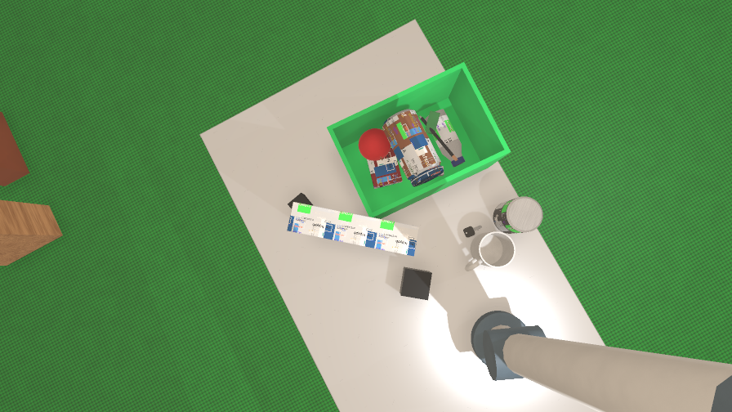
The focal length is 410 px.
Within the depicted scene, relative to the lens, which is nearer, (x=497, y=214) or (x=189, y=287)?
(x=497, y=214)

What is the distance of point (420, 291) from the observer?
2.886ft

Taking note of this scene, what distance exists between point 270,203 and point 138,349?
134.7cm

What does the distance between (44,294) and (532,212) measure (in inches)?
83.88

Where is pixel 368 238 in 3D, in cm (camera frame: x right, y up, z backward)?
(0.5, -5.3, -67.2)

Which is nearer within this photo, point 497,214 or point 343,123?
point 343,123

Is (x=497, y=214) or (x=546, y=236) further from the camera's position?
(x=546, y=236)

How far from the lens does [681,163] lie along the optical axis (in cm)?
182.4

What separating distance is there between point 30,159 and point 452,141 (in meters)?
2.06

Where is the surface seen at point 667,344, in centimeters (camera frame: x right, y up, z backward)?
(129.2, -59.4, -175.7)

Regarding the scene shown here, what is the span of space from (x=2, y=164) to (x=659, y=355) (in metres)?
2.37

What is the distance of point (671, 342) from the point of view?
175.7 centimetres

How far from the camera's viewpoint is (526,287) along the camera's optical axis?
929 millimetres

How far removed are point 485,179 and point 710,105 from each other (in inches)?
62.87

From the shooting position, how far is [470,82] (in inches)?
31.63

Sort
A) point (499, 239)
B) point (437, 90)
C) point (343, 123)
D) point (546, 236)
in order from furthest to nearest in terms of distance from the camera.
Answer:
1. point (546, 236)
2. point (499, 239)
3. point (437, 90)
4. point (343, 123)

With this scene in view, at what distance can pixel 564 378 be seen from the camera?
49.6 centimetres

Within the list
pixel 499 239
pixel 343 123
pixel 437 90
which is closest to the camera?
pixel 343 123

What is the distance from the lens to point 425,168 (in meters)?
0.82

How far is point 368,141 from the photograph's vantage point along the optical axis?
0.87 m

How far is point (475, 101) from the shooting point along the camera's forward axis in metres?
0.82

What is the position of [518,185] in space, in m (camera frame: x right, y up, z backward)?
(0.685, 0.094, -1.843)

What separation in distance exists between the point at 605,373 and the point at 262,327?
1629 millimetres
